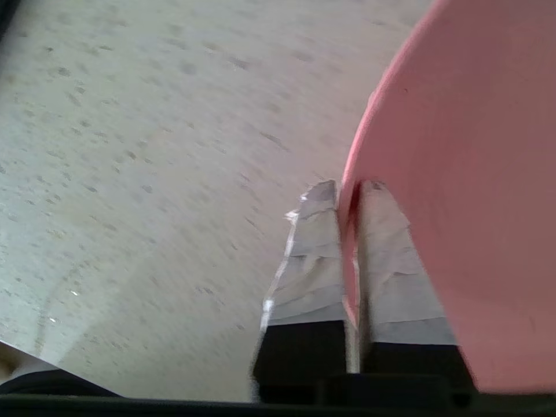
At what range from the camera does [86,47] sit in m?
0.151

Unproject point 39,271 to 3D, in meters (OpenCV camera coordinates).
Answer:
(-0.128, 0.034, 0.211)

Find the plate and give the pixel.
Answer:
[514,173]

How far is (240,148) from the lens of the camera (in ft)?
0.557

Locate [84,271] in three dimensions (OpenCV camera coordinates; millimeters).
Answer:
(-105, 34, 213)

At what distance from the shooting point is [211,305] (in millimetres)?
223

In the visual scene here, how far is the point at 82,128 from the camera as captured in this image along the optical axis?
16.9 centimetres

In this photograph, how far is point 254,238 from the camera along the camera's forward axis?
196mm

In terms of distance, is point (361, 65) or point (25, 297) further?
point (25, 297)

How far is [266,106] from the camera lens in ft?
0.521

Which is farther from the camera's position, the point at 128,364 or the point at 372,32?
the point at 128,364

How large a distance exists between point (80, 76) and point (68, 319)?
0.144 m

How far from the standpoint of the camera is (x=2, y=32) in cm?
14.5

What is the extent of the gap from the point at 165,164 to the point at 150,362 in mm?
138

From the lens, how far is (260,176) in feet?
0.580

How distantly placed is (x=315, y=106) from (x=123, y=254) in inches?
5.05

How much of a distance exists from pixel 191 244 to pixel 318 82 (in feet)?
0.345

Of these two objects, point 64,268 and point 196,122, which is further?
point 64,268
